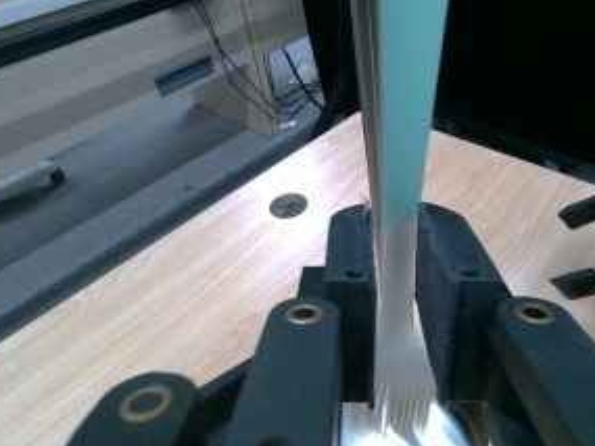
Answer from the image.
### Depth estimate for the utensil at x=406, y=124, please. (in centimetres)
I'd say 8.4cm.

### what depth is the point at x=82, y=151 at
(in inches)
About 82.9in from the camera.

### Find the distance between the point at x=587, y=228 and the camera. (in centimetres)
The point at x=587, y=228 sits about 46.7cm away.

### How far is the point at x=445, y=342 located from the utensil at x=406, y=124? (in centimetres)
Estimated: 4.1cm.

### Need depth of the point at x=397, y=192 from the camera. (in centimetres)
Close to 9.4cm.

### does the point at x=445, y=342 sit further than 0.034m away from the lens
yes

